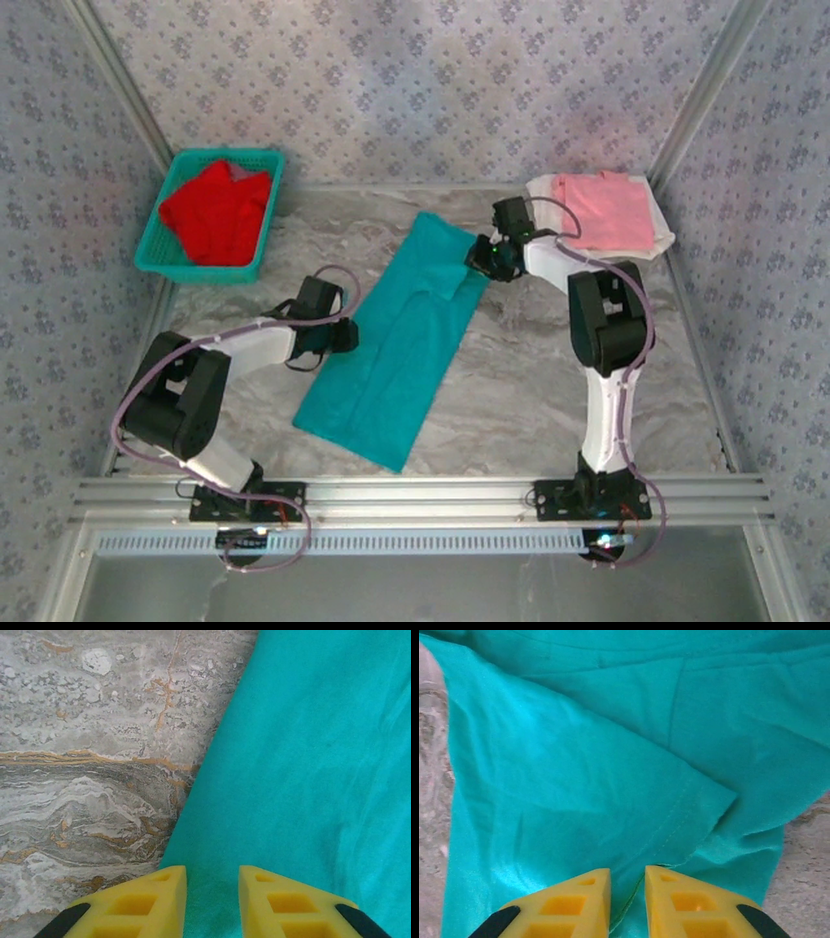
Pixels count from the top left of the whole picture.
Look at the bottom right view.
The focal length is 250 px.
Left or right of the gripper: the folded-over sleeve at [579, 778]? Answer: left
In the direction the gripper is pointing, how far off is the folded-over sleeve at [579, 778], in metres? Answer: approximately 0.055 m
